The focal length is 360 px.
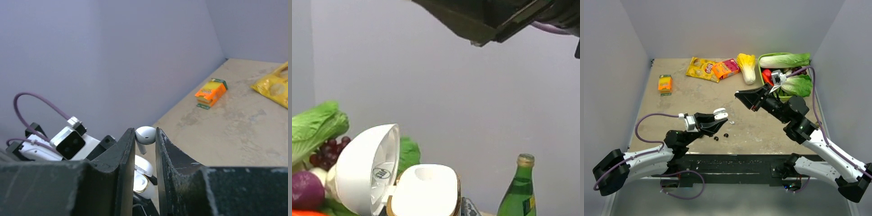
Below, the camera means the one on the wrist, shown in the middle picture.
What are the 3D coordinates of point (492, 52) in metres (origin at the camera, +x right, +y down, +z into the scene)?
(0.116, -0.113, 0.745)

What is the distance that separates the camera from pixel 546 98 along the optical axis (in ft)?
2.34

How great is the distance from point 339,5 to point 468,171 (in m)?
0.50

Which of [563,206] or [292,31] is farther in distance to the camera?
[292,31]

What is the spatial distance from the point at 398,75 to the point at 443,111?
0.14 m

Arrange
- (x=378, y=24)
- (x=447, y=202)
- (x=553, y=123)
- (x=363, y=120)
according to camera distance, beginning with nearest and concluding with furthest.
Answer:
(x=447, y=202) → (x=553, y=123) → (x=378, y=24) → (x=363, y=120)

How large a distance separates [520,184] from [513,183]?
0.049 feet

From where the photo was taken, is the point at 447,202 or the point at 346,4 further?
the point at 346,4

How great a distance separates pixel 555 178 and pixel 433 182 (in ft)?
2.21

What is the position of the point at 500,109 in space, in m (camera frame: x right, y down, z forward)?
(0.137, 0.004, 0.755)

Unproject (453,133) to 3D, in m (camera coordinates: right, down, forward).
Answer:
(0.039, 0.060, 0.807)

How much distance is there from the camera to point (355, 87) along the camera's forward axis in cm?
89.9

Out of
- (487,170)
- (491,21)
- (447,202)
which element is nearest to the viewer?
(447,202)

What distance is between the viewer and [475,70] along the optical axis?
0.77 meters

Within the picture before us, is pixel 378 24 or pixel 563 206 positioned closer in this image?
pixel 563 206

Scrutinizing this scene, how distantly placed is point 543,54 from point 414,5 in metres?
0.30

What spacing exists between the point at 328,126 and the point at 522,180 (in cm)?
39.5

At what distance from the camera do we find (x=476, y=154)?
0.79 meters

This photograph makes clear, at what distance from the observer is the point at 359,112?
906 millimetres

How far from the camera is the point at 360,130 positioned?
35.92 inches

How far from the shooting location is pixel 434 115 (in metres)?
0.82

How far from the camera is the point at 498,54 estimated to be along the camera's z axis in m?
0.74

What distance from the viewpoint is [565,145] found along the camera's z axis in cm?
71.2
